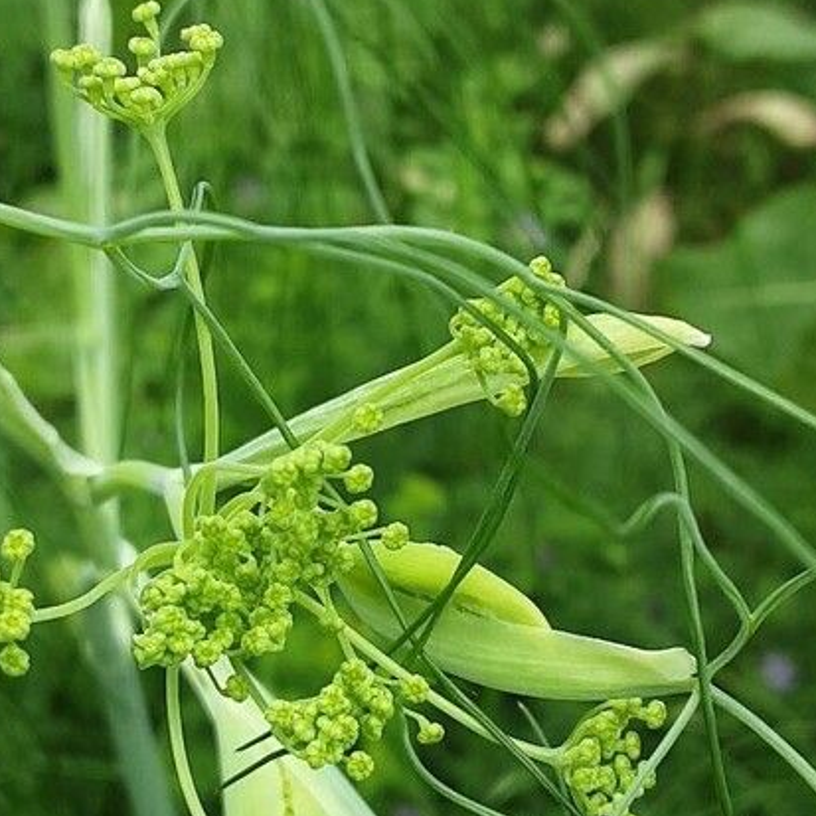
Along its longest axis, the flower bud cluster seen at 255,562 measures 0.7 in.
A ruler laid along the pointed leaf sheath seen at 467,390 would read about 1.3 in.
The physical length of the green stem seen at 198,319 comes to roughly 1.0 in.
Going straight from the flower bud cluster seen at 255,562 to the pointed leaf sheath seen at 467,390 covers 0.9 in.
